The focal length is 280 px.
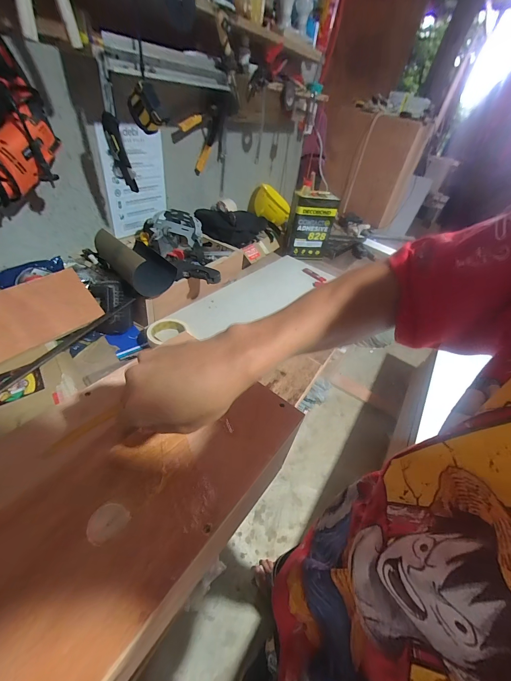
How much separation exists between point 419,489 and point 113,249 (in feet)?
2.466

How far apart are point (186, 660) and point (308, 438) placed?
90.6 cm

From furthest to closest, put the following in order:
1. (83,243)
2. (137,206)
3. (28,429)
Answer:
1. (137,206)
2. (83,243)
3. (28,429)

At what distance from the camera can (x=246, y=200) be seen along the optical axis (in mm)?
1411

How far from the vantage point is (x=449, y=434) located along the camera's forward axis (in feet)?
0.737

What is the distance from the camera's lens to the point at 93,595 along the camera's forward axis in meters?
0.237

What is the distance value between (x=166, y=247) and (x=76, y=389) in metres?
0.546

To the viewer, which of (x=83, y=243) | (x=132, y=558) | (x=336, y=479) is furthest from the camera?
(x=336, y=479)

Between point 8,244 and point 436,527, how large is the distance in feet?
3.064

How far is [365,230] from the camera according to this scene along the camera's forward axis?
4.977 feet

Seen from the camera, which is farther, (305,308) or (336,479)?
(336,479)

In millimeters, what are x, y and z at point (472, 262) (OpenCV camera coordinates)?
(189, -68, 245)

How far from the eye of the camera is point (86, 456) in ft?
1.050

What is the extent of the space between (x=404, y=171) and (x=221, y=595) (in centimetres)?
218.4

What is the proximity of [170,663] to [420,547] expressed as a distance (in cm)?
116.4

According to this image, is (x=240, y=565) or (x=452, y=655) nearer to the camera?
(x=452, y=655)

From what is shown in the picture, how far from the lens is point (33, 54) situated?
1.868 ft

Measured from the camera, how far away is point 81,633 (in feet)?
0.726

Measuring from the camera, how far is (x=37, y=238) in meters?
0.721

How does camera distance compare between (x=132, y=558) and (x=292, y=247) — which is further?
(x=292, y=247)

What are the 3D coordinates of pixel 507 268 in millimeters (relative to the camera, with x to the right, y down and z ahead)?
(202, -58, 226)

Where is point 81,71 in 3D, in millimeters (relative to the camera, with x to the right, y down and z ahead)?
(-385, -594, 621)

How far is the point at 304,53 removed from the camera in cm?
120.3
